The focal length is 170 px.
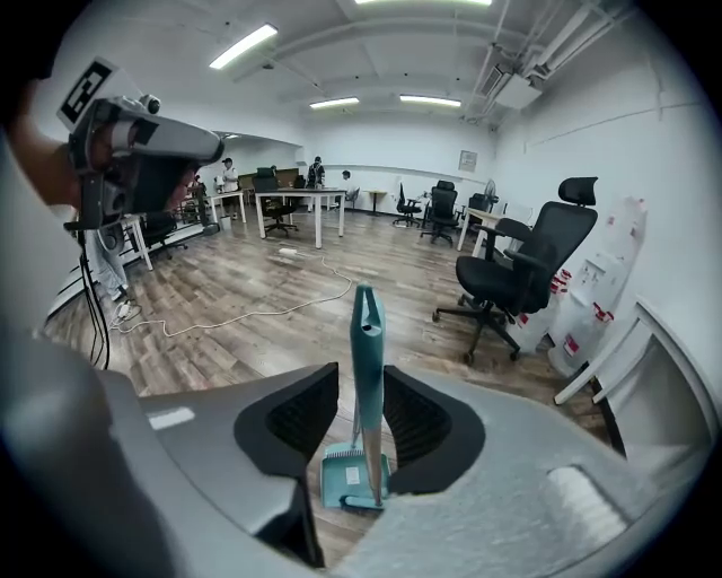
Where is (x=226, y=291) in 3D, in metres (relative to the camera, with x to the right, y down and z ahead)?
(-1.191, 0.065, 1.256)

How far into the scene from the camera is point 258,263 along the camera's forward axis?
5.692ft

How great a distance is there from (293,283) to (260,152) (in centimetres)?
655.8

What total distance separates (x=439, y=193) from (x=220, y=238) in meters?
4.116

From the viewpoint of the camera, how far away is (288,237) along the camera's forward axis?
2.556 m

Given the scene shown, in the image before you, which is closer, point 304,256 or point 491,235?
point 491,235

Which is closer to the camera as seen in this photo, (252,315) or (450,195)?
(252,315)

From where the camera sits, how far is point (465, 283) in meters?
0.856

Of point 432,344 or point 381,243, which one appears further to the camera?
point 381,243

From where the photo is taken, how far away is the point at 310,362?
0.829m

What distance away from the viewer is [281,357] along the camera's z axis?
0.834 m

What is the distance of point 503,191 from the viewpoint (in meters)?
2.645

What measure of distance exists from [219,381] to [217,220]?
13.075 ft

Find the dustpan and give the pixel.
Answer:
(353, 479)

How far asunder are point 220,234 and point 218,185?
122.8 centimetres

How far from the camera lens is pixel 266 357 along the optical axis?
81.7cm

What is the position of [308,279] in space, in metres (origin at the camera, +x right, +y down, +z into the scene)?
(-0.498, -0.047, 1.542)

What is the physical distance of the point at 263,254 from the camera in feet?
6.409
